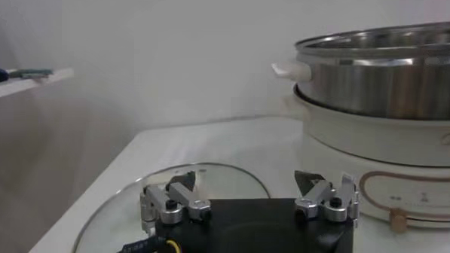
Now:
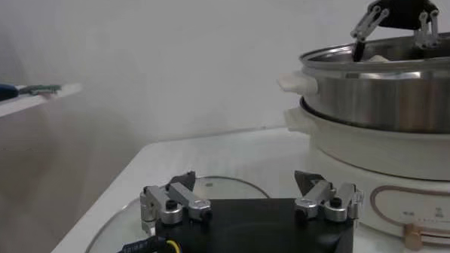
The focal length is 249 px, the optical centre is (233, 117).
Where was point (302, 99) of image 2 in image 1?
[296, 85]
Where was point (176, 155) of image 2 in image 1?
[170, 142]
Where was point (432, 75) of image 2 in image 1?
[424, 62]
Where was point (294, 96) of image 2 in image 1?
[288, 83]
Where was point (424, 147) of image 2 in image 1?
[414, 134]
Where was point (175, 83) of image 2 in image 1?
[169, 69]
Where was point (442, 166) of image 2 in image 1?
[429, 152]
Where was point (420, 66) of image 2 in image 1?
[412, 53]
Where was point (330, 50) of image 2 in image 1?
[325, 38]
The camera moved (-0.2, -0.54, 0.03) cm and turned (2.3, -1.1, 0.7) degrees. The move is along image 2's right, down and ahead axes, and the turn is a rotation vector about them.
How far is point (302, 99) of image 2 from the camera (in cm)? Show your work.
Match in image 1: (296, 85)
Lens distortion: small
Corrected for the turn = (296, 85) rotated by (-2.3, 1.1, -0.7) degrees = (300, 94)
Shift in y = 94 - 99 = -5 px, too small to triangulate
Depth ≈ 38.9 cm
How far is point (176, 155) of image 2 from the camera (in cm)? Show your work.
Match in image 1: (170, 142)
Lens distortion: small
Corrected for the turn = (170, 142) rotated by (-2.3, 1.1, -0.7) degrees = (175, 153)
Shift in y = 153 - 155 = -2 px, too small to triangulate
Depth ≈ 62.8 cm
